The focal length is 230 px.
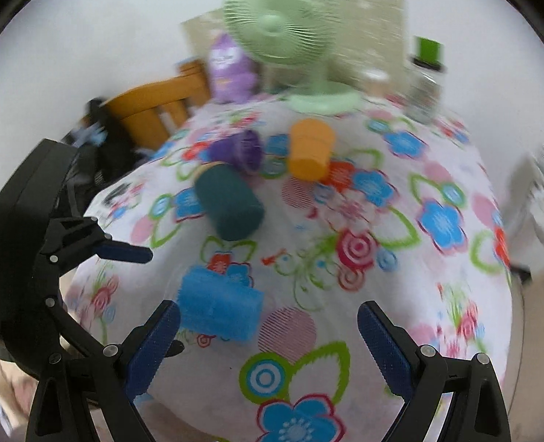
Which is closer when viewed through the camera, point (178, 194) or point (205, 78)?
point (178, 194)

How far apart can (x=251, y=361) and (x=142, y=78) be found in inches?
38.05

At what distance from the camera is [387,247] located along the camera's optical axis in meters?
0.235

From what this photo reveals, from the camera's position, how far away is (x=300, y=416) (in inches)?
5.92

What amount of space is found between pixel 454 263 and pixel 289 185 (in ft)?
0.819

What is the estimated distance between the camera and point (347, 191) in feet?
0.969

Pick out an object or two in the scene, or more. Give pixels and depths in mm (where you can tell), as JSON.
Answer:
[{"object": "purple pouch", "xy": [230, 68], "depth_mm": 472}, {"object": "green desk fan", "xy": [285, 37]}, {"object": "wooden chair", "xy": [149, 107], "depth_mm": 718}, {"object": "clear bottle", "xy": [426, 85]}]

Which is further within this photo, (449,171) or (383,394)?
(449,171)

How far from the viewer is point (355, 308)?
205 millimetres

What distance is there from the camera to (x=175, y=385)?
0.186m

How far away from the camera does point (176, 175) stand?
0.406 metres

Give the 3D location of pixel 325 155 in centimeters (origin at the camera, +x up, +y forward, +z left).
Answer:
(8.9, 29.0, -7.2)

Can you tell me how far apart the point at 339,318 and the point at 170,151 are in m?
0.486

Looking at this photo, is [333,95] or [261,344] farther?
[333,95]

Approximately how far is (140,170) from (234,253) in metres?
0.668

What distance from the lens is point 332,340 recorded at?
191 mm

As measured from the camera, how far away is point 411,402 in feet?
0.128

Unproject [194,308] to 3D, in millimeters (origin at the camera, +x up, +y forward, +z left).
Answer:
(-75, 176, 67)
